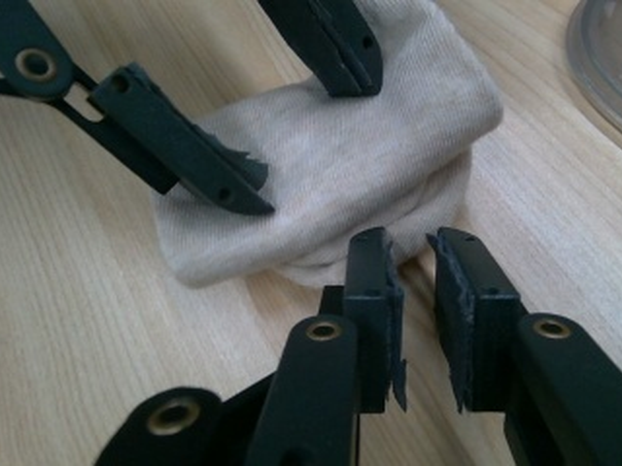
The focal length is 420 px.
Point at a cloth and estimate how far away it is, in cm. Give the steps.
Location: (364, 156)
Edge pixels: (182, 283), (476, 59)
Apparent size = sqrt((476 - 182)^2 + (283 - 59)^2) = 370 px
Actual size: about 8.6 cm
Depth = focal length * actual size / apparent size = 420 * 8.6 / 370 = 9.8 cm
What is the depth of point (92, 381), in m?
0.115
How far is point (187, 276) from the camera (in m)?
0.102
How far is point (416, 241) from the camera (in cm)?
9.8
